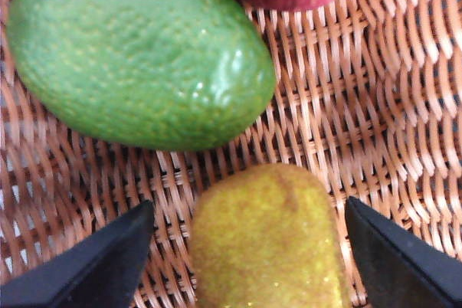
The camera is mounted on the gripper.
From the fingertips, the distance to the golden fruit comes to 21 millimeters.
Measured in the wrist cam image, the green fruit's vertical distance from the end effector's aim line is 55 millimeters up.
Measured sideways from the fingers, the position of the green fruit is 30 millimeters left.
